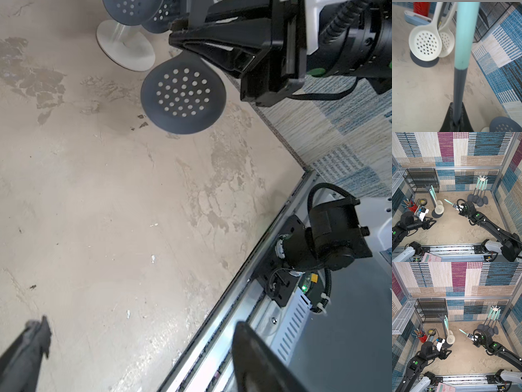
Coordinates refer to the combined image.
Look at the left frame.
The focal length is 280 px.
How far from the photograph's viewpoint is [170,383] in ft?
1.181

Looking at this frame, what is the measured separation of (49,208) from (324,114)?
657mm

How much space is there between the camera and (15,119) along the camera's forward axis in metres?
0.354

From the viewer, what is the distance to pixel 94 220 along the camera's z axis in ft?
1.226

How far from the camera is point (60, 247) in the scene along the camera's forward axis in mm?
332

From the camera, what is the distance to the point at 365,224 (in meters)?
0.469

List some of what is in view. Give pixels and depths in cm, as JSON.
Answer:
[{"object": "white rack", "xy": [125, 46], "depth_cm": 55.1}]

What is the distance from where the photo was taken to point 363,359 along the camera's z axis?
583mm

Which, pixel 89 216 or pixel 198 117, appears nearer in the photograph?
pixel 198 117

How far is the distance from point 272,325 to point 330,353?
0.125 meters

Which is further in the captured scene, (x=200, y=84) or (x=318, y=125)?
(x=318, y=125)

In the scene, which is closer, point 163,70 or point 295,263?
point 163,70

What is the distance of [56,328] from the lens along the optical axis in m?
0.298

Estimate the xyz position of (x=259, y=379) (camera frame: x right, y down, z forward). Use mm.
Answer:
(16, 47, 85)

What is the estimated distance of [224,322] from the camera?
44.5 centimetres

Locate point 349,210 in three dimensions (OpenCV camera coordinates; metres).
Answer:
(0.227, 0.018, 0.489)

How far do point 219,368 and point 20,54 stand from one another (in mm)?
535

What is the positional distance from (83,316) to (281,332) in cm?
32.1
